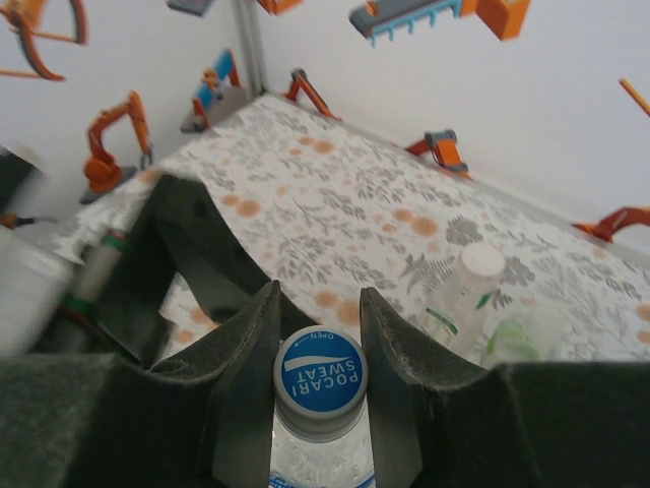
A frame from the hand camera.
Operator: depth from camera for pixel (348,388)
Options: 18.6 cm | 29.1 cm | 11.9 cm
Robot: 11.9 cm
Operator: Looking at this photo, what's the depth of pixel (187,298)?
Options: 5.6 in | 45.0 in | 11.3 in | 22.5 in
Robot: 22.5 in
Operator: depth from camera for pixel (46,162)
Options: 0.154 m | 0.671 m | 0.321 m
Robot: 0.671 m
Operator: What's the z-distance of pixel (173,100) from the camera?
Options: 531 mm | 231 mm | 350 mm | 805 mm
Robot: 805 mm
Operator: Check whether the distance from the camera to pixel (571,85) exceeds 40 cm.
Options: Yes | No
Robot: Yes
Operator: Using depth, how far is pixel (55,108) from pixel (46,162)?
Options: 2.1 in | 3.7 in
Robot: 3.7 in
